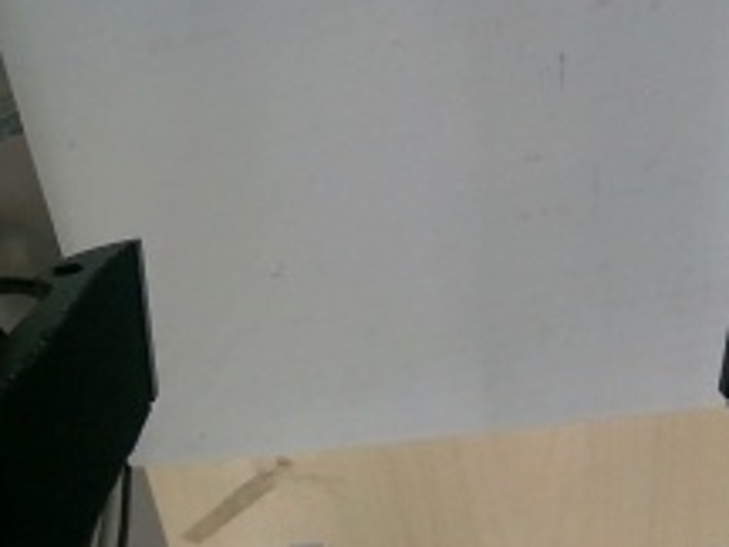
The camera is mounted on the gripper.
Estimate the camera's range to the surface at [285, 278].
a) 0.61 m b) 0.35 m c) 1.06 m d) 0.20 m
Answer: b) 0.35 m
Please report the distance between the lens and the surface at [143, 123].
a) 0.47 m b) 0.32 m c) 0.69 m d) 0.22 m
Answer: b) 0.32 m
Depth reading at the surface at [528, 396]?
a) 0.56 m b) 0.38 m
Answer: b) 0.38 m
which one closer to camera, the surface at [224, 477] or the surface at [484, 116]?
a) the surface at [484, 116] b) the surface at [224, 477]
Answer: a) the surface at [484, 116]
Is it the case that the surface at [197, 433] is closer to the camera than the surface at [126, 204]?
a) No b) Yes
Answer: a) No
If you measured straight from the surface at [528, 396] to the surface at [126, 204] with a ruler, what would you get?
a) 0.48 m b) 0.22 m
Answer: b) 0.22 m
